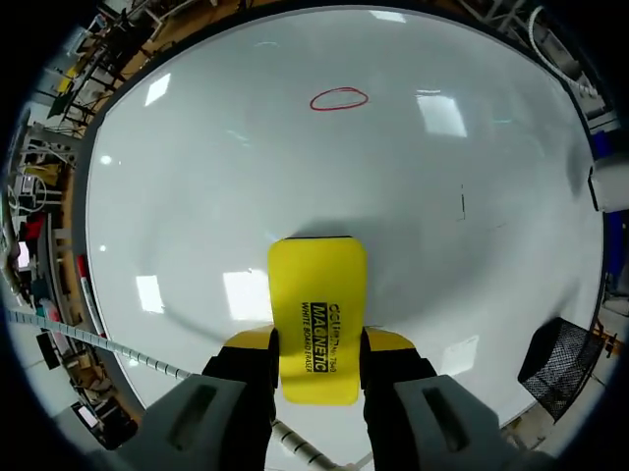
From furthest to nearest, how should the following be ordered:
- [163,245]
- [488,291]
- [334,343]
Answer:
[163,245], [488,291], [334,343]

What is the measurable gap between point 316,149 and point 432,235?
0.304 ft

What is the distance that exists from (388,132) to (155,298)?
235mm

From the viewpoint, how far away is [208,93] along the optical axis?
129 mm

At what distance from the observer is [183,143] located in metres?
0.133

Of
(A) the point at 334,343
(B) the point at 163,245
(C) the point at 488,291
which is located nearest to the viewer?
(A) the point at 334,343

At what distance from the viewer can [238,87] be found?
0.126 m

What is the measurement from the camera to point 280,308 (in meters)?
0.093

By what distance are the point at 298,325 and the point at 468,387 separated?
181 mm

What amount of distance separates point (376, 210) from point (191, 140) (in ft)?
0.505

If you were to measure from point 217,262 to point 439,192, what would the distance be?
0.158 m

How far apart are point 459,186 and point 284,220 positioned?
0.396 feet

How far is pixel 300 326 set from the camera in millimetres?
92

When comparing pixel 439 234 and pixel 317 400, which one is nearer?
pixel 317 400

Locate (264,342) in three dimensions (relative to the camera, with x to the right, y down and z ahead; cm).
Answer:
(-2.4, 4.5, 8.1)

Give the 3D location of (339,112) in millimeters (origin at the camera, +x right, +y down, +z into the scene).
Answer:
(13, -86, 121)

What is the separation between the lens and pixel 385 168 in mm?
120

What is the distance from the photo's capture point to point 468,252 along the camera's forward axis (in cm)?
11.7

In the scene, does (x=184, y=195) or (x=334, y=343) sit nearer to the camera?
(x=334, y=343)

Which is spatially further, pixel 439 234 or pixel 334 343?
pixel 439 234

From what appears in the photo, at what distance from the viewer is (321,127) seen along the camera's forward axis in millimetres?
122

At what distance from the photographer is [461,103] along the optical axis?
11.0cm

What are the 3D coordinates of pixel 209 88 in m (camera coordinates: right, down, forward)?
(-0.098, -0.135, 0.129)
